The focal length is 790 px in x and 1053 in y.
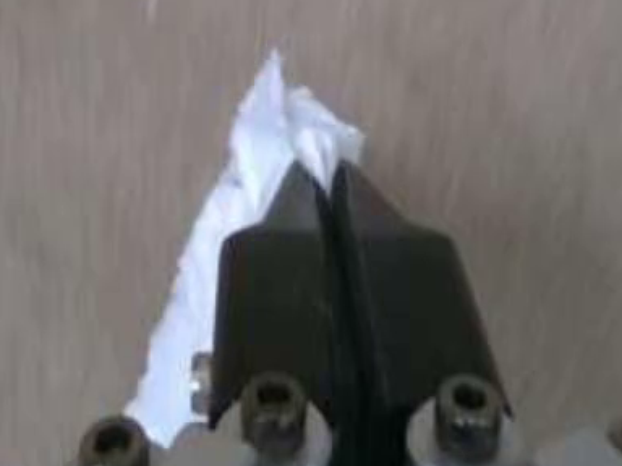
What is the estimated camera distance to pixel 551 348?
6.93 inches

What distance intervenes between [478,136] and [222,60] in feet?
0.186

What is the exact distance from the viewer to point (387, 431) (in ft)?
0.332

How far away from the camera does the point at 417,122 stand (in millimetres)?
173

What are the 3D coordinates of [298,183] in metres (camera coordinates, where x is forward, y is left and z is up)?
(0.141, 0.002, 0.007)

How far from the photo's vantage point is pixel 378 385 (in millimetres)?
104

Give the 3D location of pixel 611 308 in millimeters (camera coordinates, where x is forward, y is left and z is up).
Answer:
(177, -65, -12)

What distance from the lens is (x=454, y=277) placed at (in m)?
0.119

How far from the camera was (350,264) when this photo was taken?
4.85 inches

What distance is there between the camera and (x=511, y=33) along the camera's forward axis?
176 mm

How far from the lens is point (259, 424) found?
93mm

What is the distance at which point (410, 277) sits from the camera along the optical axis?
0.389 ft

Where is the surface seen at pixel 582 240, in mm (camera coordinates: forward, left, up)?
(177, -59, -1)
